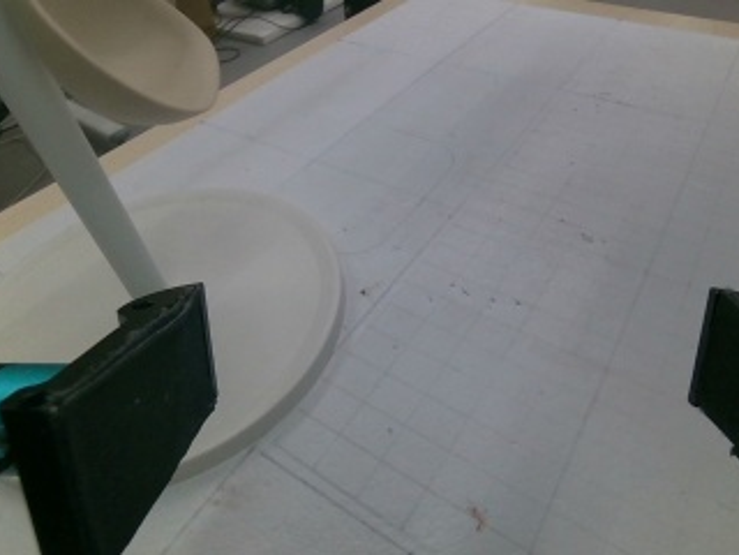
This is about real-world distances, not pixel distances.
Distance (the point at (553,424), the point at (430,334)) ... 79 millimetres
depth to the point at (610,306) ... 276 millimetres
depth to the point at (680,52) ... 491 millimetres
the point at (553,424) range from camera ... 233 millimetres
camera depth of the point at (430,334) ... 276 millimetres
the point at (481,320) depth ... 279 millimetres
